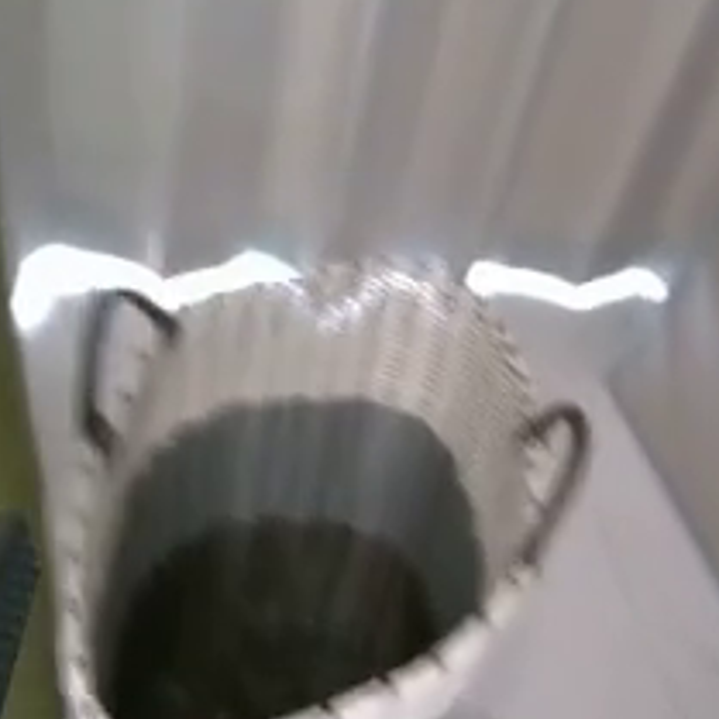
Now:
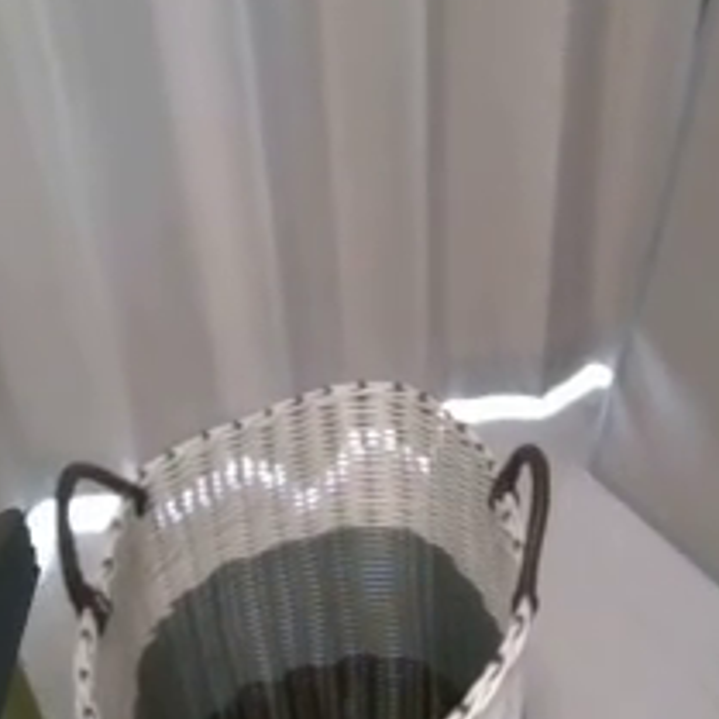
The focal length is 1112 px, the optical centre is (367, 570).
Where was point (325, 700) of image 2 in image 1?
[291, 554]
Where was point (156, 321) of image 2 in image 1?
[224, 103]
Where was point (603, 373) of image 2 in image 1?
[652, 285]
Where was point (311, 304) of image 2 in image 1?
[387, 132]
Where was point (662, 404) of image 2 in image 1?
[702, 341]
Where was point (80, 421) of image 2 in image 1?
[115, 181]
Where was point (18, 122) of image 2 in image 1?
out of view
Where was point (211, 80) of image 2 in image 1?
out of view
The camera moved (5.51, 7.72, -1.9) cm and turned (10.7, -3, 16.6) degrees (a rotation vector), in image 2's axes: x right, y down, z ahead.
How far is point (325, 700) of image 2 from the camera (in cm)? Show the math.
Same point in image 1: (291, 554)
Lens distortion: small
Corrected for the turn = (291, 554) rotated by (-10.7, 3, -16.6) degrees = (377, 775)
Disparity in y = 775 - 700 = 75 px
Pixels from centre = 775 - 570 = 205 px
Depth = (focal length · move down - pixels from centre · move ahead) / disparity = (1112 · 7.72 - 205 · (-1.9)) / 75 = (8584.64 - (-389.5)) / 75 = 8974.14 / 75 = 119.7 cm
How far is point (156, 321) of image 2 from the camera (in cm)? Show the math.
Same point in image 1: (224, 103)
Lens distortion: small
Corrected for the turn = (224, 103) rotated by (-10.7, 3, -16.6) degrees = (198, 379)
Disparity in y = 379 - 321 = 58 px
Pixels from centre = 379 - 570 = -191 px
Depth = (focal length · move down - pixels from centre · move ahead) / disparity = (1112 · 7.72 - (-191) · (-1.9)) / 58 = (8584.64 - 362.9) / 58 = 8221.74 / 58 = 141.8 cm
